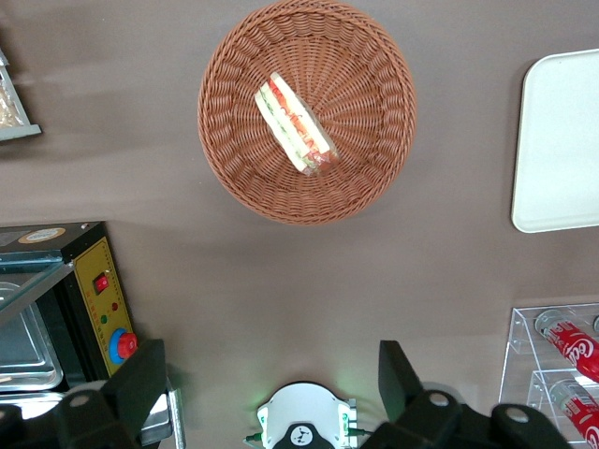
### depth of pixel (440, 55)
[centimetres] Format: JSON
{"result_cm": 50.3}

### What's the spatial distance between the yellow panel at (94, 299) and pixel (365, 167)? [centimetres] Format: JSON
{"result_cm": 45.6}

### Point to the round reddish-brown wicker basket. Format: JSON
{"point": [235, 140]}

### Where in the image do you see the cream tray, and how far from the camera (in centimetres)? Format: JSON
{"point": [562, 140], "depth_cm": 54.3}

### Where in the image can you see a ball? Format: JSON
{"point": null}

